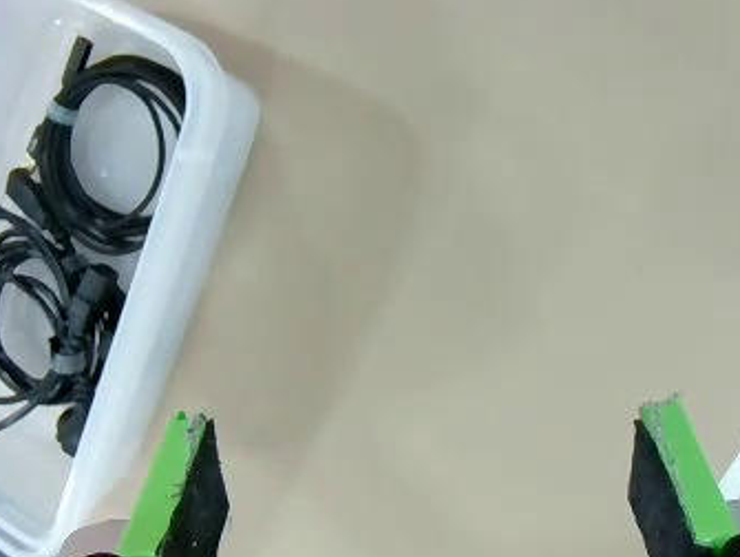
As far as I can tell, the spot at column 51, row 463 is 53 centimeters from the camera.
The spot at column 224, row 228 lies at a distance from the spot at column 51, row 463 of about 21 centimeters.
Measured from the camera, the spot at column 87, row 398 is 49 centimeters away.
From the viewpoint of this photo, the spot at column 294, row 177 is 48 centimeters away.
The distance between the camera and the spot at column 224, row 228 comes out to 50 centimeters.
From the viewpoint of this photo, the spot at column 140, row 427 is 51 centimeters away.
In this photo, of the spot at column 193, row 171 and the spot at column 215, row 261, the more distant one is the spot at column 215, row 261.
